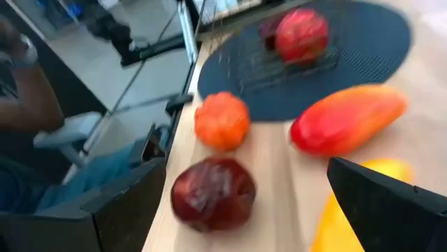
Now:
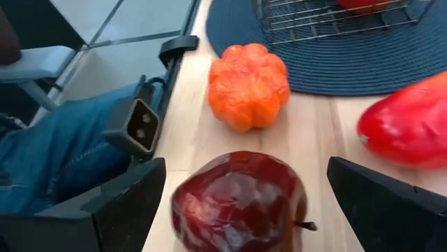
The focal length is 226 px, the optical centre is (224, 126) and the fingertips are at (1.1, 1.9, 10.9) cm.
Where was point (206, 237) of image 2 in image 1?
[188, 202]
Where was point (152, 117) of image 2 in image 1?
[160, 152]
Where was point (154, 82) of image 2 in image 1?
[161, 128]
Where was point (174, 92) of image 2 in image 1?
[176, 134]
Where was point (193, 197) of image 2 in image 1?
[181, 182]
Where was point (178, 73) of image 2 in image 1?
[179, 121]
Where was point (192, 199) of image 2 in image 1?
[180, 183]
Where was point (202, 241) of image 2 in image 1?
[185, 205]
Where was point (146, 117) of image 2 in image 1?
[156, 150]
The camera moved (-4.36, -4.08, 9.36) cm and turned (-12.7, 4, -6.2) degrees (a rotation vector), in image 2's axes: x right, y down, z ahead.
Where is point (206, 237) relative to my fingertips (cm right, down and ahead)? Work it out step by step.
In image 1: (188, 202)
Lens distortion: small
Without the rotation = (188, 202) rotated by (12.7, -4, 6.2) degrees = (168, 145)
Parallax in y = 145 - 237 = -92 px
Pixels from centre = 145 - 126 = 19 px
Depth = (focal length · move down - pixels from centre · move ahead) / parallax = (226 · (-4.08) - 19 · 9.36) / (-92) = (-922.08 - 177.84) / (-92) = -1099.92 / (-92) = 12.0 cm
Right of the camera = (x - centre x) · depth / focal length = (206 - 224) · 12.0 / 226 = -1.0 cm
Down from the camera = (y - centre y) · depth / focal length = (237 - 126) · 12.0 / 226 = 5.9 cm
From the fingertips = (right, down, depth) - fingertips = (-1.0, 5.9, 12.0) - (1.1, 1.9, 10.9) = (-2.1, 4.0, 1.1) cm
Would the fingertips close on that exact spot? no
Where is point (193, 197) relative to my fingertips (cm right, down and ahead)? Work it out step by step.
In image 1: (181, 182)
Lens distortion: small
Without the rotation = (181, 182) rotated by (12.7, -4, 6.2) degrees = (163, 126)
Parallax in y = 126 - 197 = -71 px
Pixels from centre = 126 - 126 = 0 px
Depth = (focal length · move down - pixels from centre · move ahead) / parallax = (226 · (-4.08) - 0 · 9.36) / (-71) = (-922.08 - 0) / (-71) = -922.08 / (-71) = 13.0 cm
Right of the camera = (x - centre x) · depth / focal length = (193 - 224) · 13.0 / 226 = -1.8 cm
Down from the camera = (y - centre y) · depth / focal length = (197 - 126) · 13.0 / 226 = 4.1 cm
From the fingertips = (right, down, depth) - fingertips = (-1.8, 4.1, 13.0) - (1.1, 1.9, 10.9) = (-2.9, 2.2, 2.1) cm
Would the fingertips close on that exact spot? no
